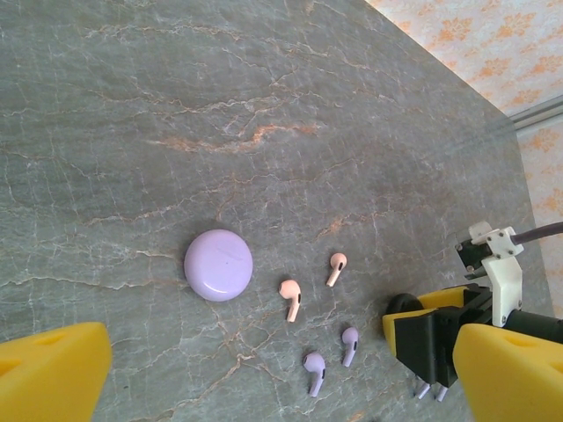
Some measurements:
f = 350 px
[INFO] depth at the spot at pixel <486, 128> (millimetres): 639
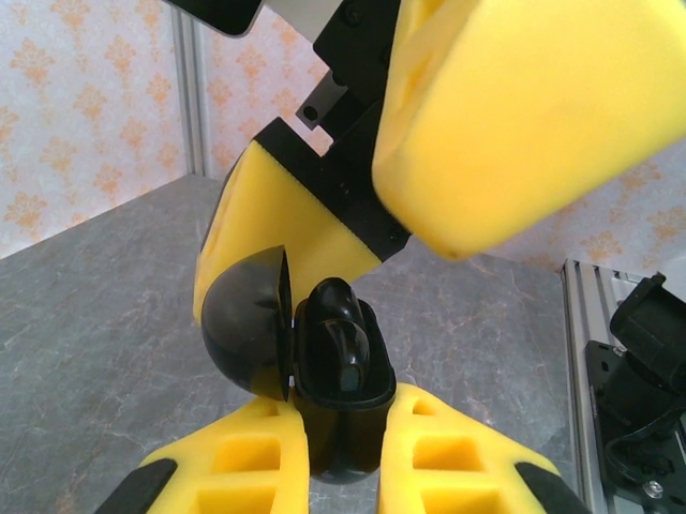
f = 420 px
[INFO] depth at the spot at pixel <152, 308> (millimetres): 496
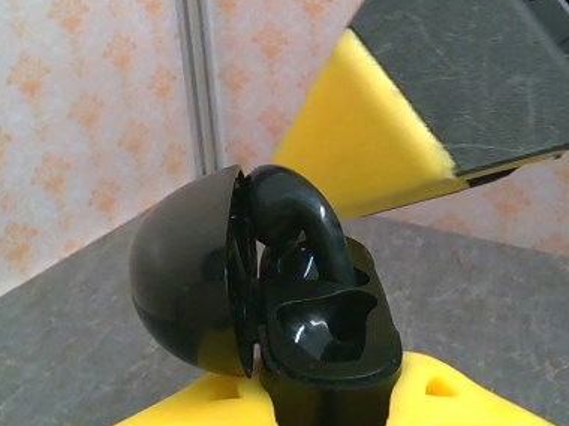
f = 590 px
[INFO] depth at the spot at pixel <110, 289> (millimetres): 690
